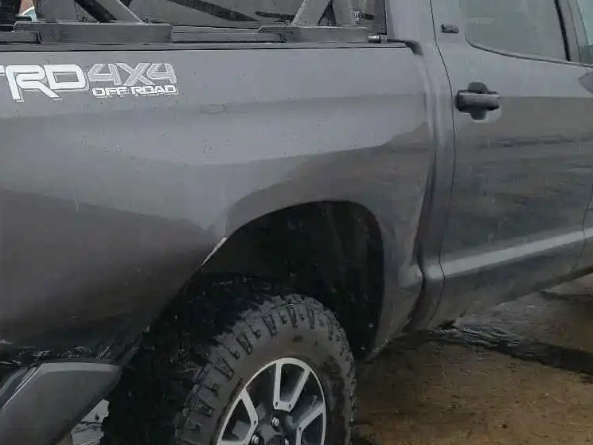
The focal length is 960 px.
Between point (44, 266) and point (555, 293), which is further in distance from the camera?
point (555, 293)

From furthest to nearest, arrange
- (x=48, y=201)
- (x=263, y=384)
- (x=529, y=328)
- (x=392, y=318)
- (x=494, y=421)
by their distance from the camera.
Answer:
1. (x=529, y=328)
2. (x=494, y=421)
3. (x=392, y=318)
4. (x=263, y=384)
5. (x=48, y=201)

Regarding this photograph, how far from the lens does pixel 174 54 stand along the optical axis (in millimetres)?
2257

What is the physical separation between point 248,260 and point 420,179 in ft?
1.92

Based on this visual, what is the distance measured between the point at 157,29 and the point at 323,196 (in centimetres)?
66

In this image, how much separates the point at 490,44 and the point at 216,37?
1.18 meters

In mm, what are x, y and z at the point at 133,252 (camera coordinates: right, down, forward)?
(-361, 67, 2113)

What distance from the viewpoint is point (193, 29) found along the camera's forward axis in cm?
314

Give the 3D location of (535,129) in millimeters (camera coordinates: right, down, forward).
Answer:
(852, -339, 3610)

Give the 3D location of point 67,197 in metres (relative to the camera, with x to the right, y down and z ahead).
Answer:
(-0.47, -0.05, 1.95)

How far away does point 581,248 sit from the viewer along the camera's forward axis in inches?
161

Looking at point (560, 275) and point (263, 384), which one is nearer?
point (263, 384)

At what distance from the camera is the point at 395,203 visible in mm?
2940

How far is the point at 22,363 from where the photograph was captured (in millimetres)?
2001

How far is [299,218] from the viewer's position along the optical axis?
9.25ft

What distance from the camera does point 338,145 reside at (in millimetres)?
2671

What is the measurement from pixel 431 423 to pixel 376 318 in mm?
1064

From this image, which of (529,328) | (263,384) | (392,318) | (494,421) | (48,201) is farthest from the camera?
(529,328)

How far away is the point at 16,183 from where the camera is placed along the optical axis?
1.86 metres

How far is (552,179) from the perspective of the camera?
12.4 feet

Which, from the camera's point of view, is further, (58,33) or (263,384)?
(263,384)

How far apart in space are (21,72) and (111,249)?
429 mm

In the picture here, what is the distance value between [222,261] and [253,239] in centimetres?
12
